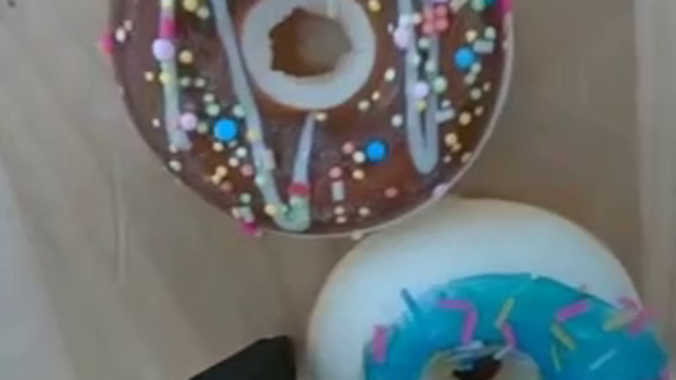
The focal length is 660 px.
Q: Estimate the sideways and vertical offset of the dark brown drizzled donut at (305, 45) from the gripper's line of sight. Answer in cm.
A: Left 2.6cm, up 4.9cm
Q: Do you know how far the fingertips are from the blue sprinkled donut at (483, 372) (cm)?
A: Approx. 1.0cm
